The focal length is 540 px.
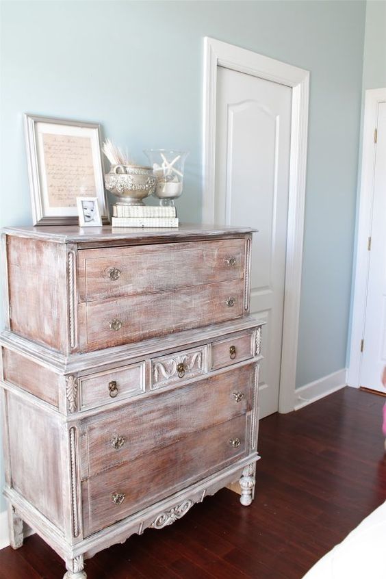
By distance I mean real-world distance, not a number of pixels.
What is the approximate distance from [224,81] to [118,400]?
6.11 ft

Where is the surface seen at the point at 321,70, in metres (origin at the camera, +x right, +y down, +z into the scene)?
(0.85, -1.44, 3.54)

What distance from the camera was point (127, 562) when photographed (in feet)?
7.04

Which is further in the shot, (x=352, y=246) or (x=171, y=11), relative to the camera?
(x=352, y=246)

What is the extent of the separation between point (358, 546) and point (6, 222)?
1623mm

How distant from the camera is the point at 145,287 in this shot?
1.94m

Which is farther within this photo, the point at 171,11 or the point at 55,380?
the point at 171,11

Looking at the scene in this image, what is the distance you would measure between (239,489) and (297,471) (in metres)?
0.42

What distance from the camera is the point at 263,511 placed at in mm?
2516

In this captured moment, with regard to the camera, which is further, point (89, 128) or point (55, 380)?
point (89, 128)

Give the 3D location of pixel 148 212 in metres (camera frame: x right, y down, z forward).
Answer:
(-0.17, -0.30, 2.12)

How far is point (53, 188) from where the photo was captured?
7.04ft

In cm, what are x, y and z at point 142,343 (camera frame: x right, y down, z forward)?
(-18, 20, 195)

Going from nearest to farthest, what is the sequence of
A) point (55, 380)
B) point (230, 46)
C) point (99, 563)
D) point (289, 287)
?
point (55, 380), point (99, 563), point (230, 46), point (289, 287)

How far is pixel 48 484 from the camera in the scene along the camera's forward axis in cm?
190

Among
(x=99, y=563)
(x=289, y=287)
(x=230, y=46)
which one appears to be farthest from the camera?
(x=289, y=287)

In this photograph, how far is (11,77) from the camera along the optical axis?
201 centimetres

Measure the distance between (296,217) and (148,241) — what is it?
1.78 meters

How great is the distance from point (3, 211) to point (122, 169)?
0.48 metres

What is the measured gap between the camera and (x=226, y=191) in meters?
3.02

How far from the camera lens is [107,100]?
2.32m

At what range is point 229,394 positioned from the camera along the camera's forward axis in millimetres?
2340

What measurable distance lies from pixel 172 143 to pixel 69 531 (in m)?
1.76
